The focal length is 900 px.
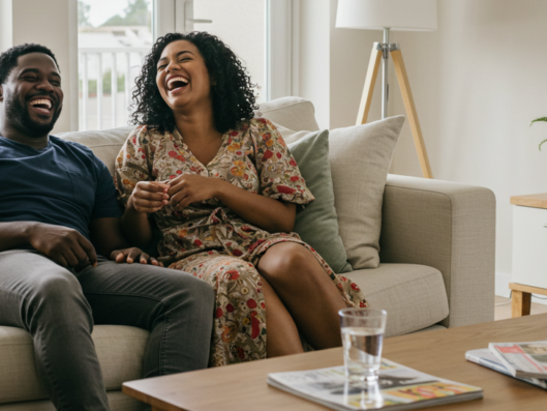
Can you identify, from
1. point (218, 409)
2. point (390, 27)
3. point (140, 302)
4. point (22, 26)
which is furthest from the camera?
point (390, 27)

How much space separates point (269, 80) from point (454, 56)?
886mm

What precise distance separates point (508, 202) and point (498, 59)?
2.13ft

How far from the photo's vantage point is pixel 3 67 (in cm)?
249

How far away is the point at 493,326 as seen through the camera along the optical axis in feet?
6.49

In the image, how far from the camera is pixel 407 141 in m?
4.61

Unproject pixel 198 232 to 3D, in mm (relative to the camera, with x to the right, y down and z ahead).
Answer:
(-201, 72, 2379)

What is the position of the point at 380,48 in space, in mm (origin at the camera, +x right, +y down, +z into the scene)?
(483, -718, 4136)

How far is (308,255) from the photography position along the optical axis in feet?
7.37

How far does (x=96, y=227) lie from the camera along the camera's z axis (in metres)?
2.38

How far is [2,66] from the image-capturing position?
2.49m

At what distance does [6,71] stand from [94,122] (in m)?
1.42

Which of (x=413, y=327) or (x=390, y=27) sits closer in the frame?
(x=413, y=327)

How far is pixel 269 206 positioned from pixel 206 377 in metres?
0.93

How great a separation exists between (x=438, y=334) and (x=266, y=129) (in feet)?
3.05

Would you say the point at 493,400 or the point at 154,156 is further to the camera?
the point at 154,156

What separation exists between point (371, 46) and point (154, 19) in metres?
1.17

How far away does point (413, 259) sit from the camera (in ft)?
8.71

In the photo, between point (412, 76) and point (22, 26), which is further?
point (412, 76)

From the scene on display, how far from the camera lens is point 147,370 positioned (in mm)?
1950

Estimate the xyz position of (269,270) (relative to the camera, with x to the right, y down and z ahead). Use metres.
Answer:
(-0.01, 0.16, 2.22)

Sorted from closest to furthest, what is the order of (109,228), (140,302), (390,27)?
(140,302) < (109,228) < (390,27)

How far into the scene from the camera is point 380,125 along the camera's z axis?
109 inches
